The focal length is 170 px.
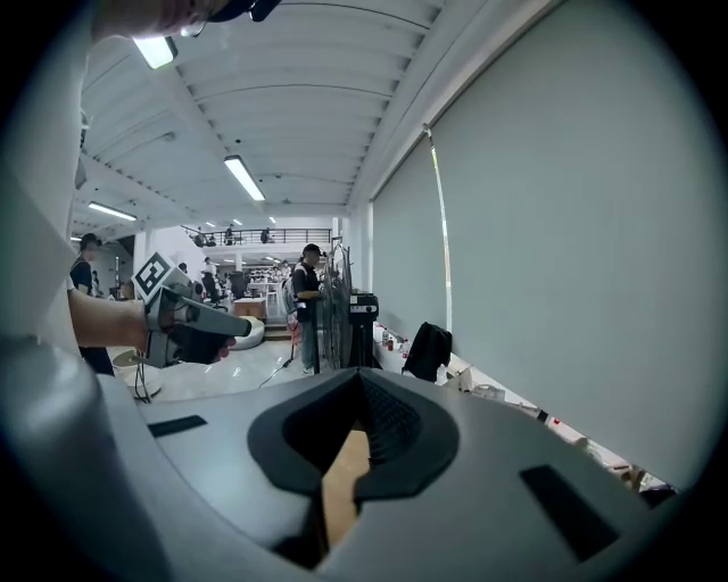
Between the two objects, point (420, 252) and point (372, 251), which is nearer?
point (420, 252)

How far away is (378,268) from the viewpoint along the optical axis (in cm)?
278.0

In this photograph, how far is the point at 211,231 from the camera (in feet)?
11.686

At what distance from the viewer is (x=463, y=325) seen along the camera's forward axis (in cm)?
113.5

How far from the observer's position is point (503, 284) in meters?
0.815

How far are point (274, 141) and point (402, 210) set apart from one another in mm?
1859

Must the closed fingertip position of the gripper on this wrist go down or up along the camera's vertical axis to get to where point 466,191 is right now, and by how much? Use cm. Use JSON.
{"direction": "up", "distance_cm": 70.8}

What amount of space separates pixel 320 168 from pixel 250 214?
2.215 meters

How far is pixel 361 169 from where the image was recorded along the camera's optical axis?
8.215ft

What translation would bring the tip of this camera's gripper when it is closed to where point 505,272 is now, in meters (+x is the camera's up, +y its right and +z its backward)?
(0.130, 0.796, -0.689)

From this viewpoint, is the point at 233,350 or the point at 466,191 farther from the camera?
the point at 233,350

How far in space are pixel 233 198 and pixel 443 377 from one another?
456.8cm

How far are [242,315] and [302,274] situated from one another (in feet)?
8.281

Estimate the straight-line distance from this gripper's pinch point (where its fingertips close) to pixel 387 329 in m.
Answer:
2.444

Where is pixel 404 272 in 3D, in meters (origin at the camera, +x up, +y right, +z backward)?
(0.164, 0.480, -1.980)

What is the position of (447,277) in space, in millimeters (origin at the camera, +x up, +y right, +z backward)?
(66, 670, -1289)

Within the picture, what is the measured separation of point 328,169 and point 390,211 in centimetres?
133.7

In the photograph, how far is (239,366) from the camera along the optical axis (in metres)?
2.170

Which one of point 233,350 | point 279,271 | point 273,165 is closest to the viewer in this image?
point 273,165

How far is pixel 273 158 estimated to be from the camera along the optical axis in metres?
1.995

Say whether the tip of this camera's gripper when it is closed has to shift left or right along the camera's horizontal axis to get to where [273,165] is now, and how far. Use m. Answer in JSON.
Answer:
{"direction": "left", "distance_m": 1.373}

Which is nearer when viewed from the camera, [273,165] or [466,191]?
[466,191]

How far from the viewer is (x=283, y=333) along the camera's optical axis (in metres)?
3.543

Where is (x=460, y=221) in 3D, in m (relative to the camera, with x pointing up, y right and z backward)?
(0.470, 0.697, -1.104)

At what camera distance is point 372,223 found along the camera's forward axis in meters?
3.028

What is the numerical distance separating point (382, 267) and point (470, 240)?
162.4 centimetres

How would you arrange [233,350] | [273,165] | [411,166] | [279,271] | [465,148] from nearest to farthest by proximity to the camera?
[465,148] → [411,166] → [273,165] → [233,350] → [279,271]
